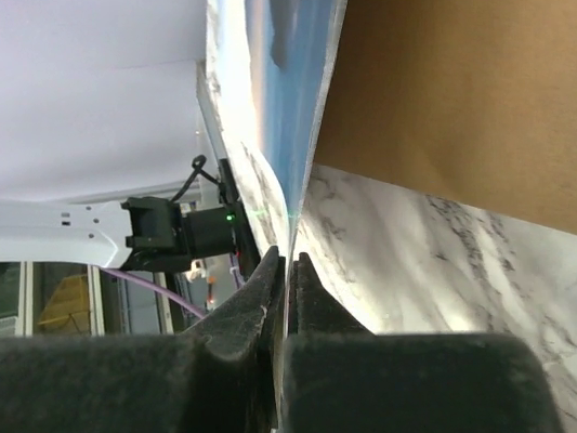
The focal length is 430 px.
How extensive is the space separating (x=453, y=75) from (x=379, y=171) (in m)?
0.067

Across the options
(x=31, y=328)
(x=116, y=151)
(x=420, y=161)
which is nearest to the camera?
(x=420, y=161)

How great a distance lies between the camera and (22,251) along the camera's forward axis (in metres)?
0.439

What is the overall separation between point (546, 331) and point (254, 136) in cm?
32.8

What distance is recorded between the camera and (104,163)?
81.5 centimetres

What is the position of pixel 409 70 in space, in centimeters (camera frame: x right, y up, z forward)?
(5.0, 6.0, 17.0)

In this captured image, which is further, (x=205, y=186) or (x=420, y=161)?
(x=205, y=186)

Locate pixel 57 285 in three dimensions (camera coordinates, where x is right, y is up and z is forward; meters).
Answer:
(-1.228, -0.365, 2.329)

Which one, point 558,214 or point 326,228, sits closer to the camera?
point 558,214

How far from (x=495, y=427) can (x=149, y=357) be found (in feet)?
0.092

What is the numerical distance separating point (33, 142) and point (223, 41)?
1.419 ft

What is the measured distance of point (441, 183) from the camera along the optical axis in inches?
6.49

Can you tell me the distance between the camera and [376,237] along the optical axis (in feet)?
0.748

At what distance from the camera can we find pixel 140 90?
701 millimetres

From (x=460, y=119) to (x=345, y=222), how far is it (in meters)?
0.122

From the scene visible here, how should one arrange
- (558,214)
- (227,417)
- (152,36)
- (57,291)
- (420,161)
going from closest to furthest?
(227,417)
(558,214)
(420,161)
(152,36)
(57,291)

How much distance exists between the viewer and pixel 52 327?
2204 millimetres

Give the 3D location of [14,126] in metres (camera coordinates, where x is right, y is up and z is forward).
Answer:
(-0.435, 0.144, 0.689)

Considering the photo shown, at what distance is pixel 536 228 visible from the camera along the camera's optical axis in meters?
0.129

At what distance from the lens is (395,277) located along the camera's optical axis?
21.6 cm

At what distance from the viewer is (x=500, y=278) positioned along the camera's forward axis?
14.7 centimetres

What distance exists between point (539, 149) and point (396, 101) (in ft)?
0.243

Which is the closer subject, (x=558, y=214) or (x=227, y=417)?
(x=227, y=417)
